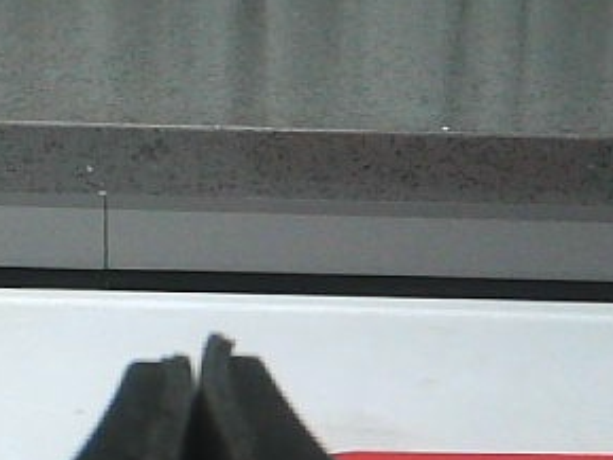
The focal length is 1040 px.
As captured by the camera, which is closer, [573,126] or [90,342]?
[90,342]

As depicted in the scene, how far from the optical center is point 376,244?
577 mm

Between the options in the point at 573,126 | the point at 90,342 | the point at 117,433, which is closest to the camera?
the point at 117,433

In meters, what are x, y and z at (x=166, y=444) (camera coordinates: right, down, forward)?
(-0.014, 0.021, 0.101)

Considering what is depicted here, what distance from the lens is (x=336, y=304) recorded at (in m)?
0.569

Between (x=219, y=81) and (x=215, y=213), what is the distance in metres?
0.093

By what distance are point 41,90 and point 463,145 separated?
0.771 ft

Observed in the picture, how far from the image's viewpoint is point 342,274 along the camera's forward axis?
0.587m

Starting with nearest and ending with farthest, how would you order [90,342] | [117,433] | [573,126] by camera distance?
[117,433] → [90,342] → [573,126]

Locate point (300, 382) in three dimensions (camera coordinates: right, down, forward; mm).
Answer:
(-3, 72, 498)

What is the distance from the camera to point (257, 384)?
11.4 centimetres

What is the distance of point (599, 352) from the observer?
0.546m

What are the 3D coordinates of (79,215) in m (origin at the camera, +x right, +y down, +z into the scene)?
(-0.122, -0.008, 0.552)

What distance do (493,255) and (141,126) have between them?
20.6cm

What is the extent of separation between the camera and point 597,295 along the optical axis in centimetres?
60.2

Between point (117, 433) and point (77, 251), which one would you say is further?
point (77, 251)

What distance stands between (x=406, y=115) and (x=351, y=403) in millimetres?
167

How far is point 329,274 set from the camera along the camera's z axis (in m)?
0.587

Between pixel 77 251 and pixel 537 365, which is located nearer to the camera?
pixel 537 365

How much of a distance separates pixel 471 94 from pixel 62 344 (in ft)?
0.897

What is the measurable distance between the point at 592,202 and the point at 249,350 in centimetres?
19.7

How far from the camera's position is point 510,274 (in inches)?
23.37

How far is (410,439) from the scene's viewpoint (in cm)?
46.3
